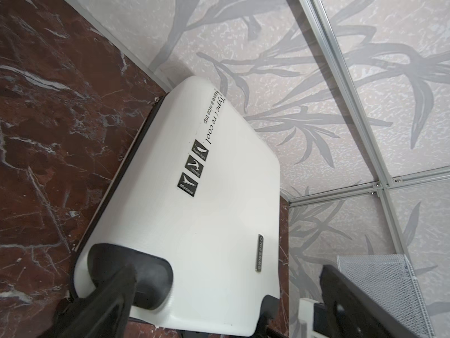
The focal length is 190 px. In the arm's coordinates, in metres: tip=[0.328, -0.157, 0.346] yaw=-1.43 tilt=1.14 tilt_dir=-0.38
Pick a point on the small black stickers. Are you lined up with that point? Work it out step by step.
Small black stickers: pixel (192, 169)
Going straight down, the gripper lands at: (69, 269)
Gap right in the picture ≈ 0.064 m
Gap up in the picture ≈ 0.114 m
Picture right, in the arm's axes = (cos(yaw), sin(yaw)) = (cos(-1.43), sin(-1.43)) = (0.140, -0.990)
Picture up, in the arm's axes = (-sin(yaw), cos(yaw)) = (0.990, 0.140)
Move = gap right * picture right + gap up * picture up = 0.064 * (0.140, -0.990) + 0.114 * (0.990, 0.140) = (0.122, -0.047) m
Goal = tip + move = (0.328, -0.157) + (0.122, -0.047) = (0.450, -0.204) m
Length of the move = sqrt(0.122^2 + (-0.047)^2) = 0.131 m
Lined up (within 0.02 m)? 0.131 >= 0.02, so no
